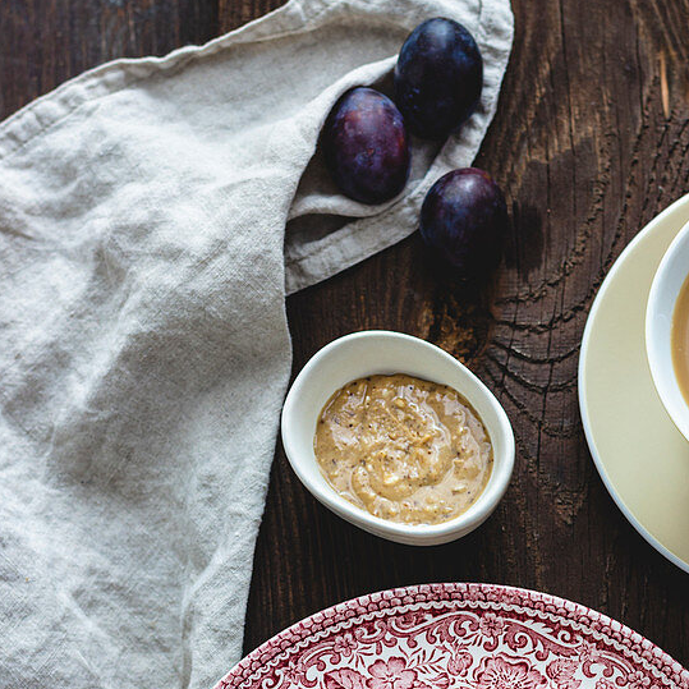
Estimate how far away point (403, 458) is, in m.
0.776
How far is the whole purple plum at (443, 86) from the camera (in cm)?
78.8
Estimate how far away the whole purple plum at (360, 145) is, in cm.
79.0
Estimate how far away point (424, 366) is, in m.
0.768
